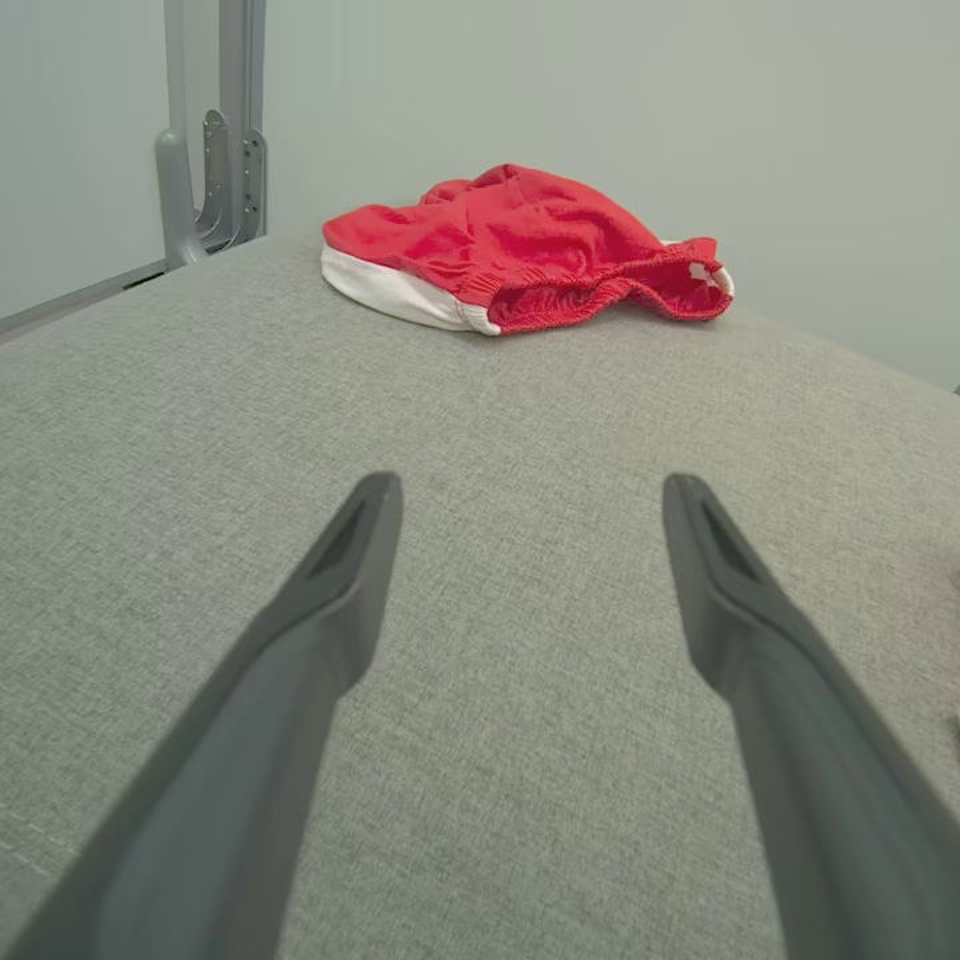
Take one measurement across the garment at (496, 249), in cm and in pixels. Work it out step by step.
True size ≈ 20.5 cm
Opposite edges: (321, 262), (656, 238)
Size in pixels = sqrt((656 - 321)^2 + (262 - 238)^2) = 336 px
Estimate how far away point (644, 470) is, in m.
0.280
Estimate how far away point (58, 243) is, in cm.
67.6
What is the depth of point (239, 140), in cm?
83.9
